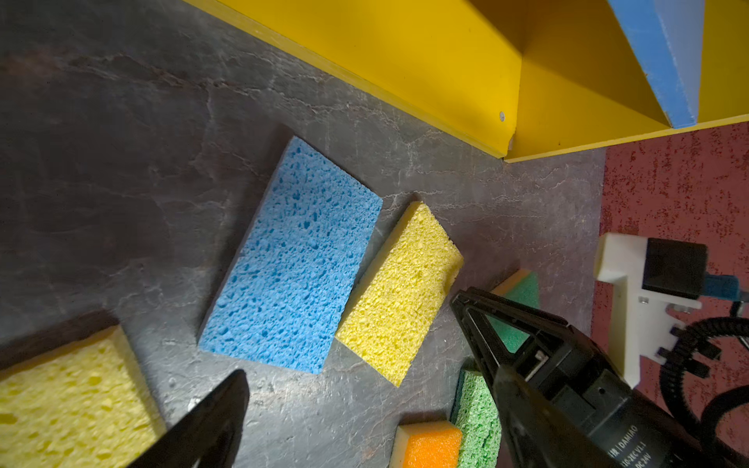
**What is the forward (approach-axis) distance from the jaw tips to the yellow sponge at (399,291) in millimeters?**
104 millimeters.

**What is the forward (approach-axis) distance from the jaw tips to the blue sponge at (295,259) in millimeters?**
73 millimeters.

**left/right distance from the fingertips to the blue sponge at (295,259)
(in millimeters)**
46 millimeters to the left.

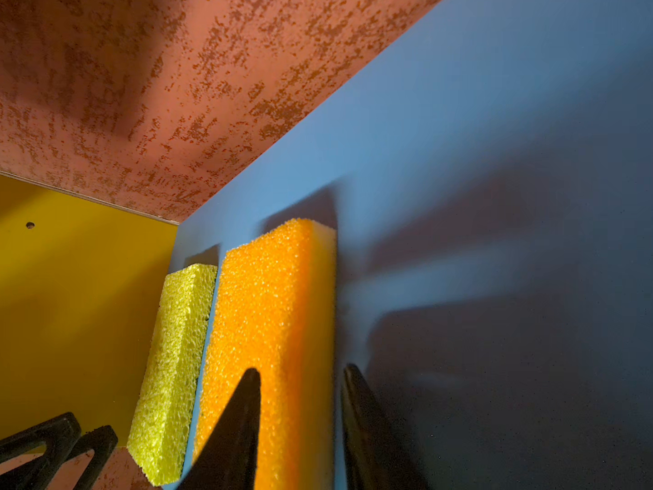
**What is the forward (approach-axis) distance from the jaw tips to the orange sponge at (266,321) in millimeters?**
26 millimeters.

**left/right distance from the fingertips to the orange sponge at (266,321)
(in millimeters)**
12 millimeters to the left.

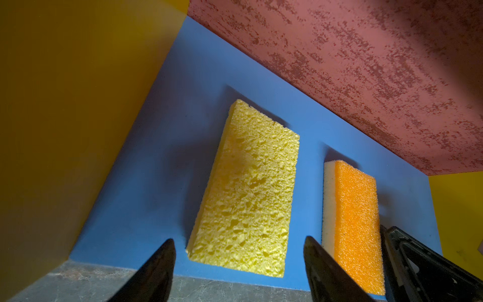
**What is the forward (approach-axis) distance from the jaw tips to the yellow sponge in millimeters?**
46 millimeters.

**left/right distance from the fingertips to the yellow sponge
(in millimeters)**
7 millimeters to the right.

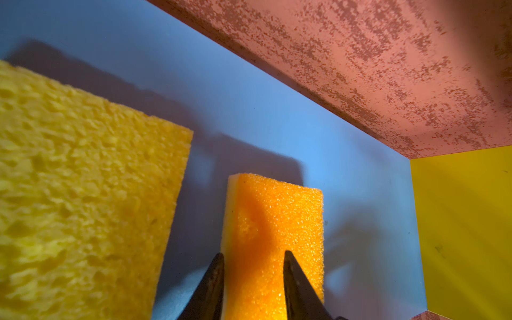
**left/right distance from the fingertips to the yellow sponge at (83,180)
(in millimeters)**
64 millimeters to the left.

